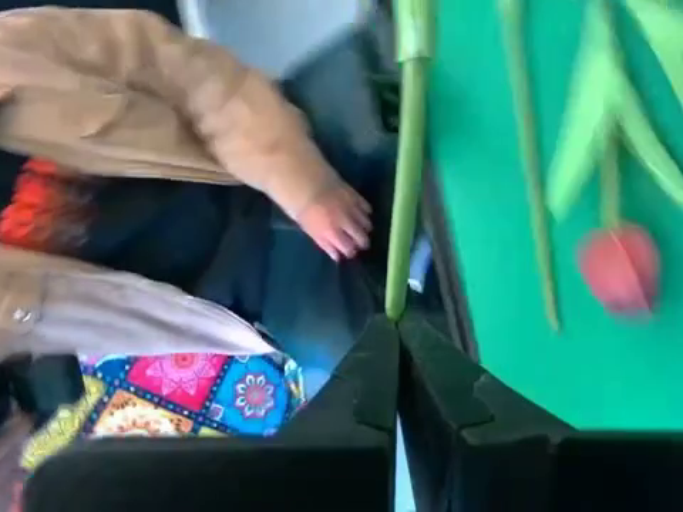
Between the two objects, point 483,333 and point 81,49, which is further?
point 81,49

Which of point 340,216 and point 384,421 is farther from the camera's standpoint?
point 340,216

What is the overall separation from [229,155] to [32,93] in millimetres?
195

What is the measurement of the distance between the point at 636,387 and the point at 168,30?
55.7cm

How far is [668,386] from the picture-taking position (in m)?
0.237

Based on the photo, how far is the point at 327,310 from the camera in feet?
1.732

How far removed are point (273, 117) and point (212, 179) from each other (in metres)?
0.106

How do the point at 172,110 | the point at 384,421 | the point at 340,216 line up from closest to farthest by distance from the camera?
the point at 384,421, the point at 340,216, the point at 172,110

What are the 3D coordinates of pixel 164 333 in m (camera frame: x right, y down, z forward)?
(-0.204, 0.089, 0.538)

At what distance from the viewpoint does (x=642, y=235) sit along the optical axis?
0.726ft

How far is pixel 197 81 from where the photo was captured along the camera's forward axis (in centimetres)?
52.1

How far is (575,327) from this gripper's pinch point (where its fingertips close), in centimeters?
20.6

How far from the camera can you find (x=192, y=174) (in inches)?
20.76

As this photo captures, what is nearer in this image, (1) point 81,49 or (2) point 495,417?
(2) point 495,417

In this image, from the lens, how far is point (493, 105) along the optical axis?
289 mm

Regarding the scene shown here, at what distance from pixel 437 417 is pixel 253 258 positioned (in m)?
0.531

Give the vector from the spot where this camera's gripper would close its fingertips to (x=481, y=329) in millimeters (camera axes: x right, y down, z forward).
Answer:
(85, 33, 213)

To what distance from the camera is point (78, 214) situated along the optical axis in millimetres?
485

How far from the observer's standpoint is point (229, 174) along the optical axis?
544 mm

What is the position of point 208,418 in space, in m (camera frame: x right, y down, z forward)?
(-0.304, 0.372, 1.067)

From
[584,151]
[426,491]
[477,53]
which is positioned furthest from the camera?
[477,53]

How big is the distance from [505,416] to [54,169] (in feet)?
1.743

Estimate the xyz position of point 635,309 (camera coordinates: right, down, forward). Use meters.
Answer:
(0.146, 0.026, 0.226)

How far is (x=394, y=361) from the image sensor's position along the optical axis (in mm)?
77

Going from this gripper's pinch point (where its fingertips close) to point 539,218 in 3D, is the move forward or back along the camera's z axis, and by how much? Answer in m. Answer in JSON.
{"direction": "forward", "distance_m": 0.167}

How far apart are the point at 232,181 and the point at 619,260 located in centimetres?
43.2

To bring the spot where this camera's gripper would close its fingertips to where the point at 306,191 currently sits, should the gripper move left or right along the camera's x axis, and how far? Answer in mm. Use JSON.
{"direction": "left", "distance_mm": 48}
